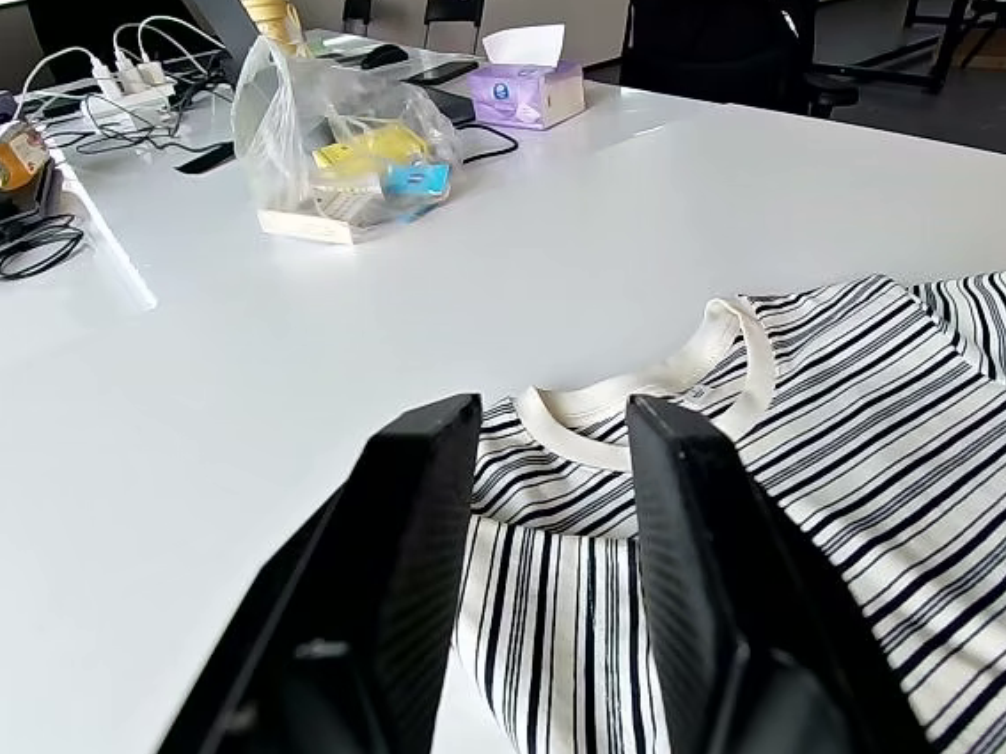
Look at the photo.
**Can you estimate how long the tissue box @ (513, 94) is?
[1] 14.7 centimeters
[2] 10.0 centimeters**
1

